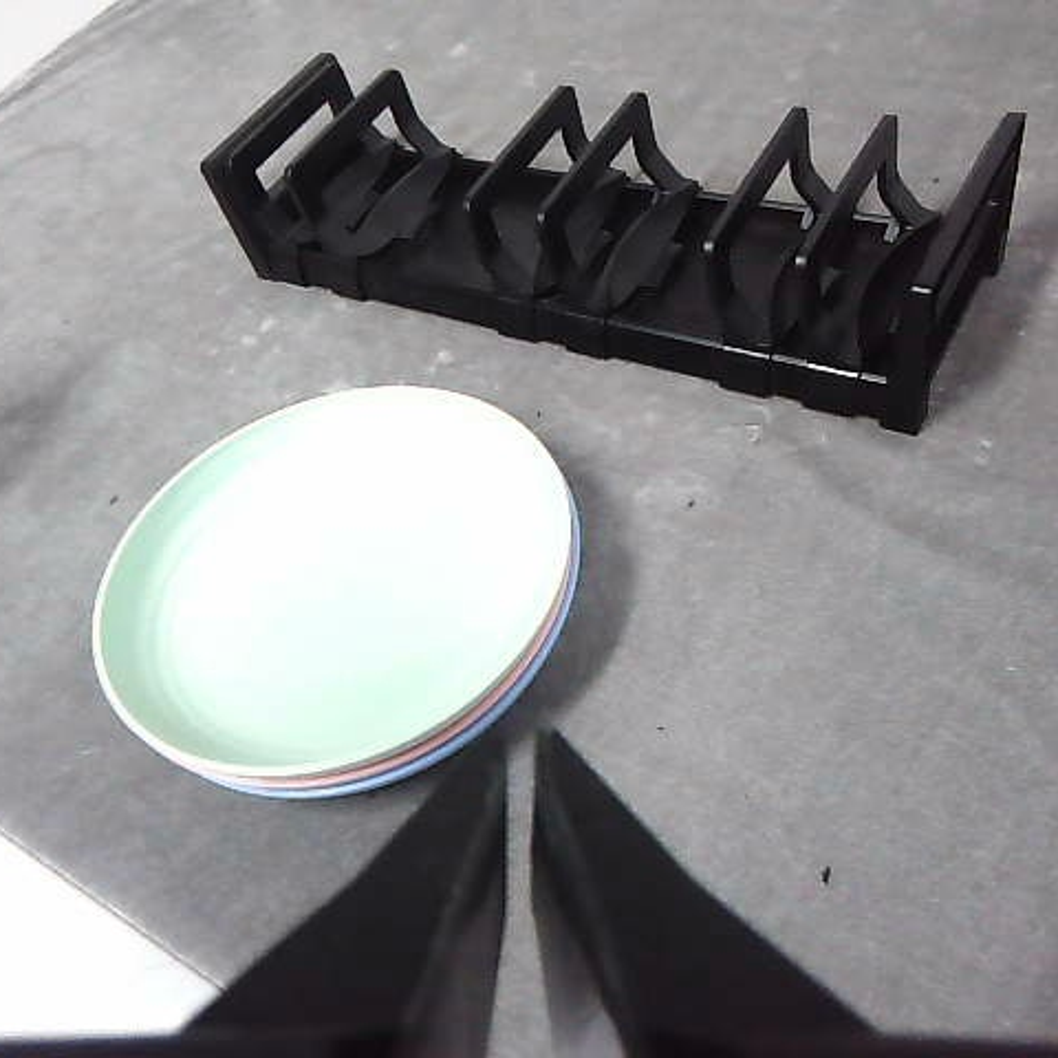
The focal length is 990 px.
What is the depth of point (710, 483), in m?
0.436
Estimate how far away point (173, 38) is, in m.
0.864
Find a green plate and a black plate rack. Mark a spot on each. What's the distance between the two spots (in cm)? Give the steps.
Green plate: at (333, 583), depth: about 44.3 cm
Black plate rack: at (873, 314), depth: about 44.6 cm
Offset in the image plane: about 27.0 cm
Depth offset = 44.6 - 44.3 = 0.3 cm
Straight-line distance = sqrt(offset in the image plane^2 + depth offset^2) = sqrt(27.0^2 + 0.3^2) = 27.0 cm
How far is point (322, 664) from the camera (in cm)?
41.6
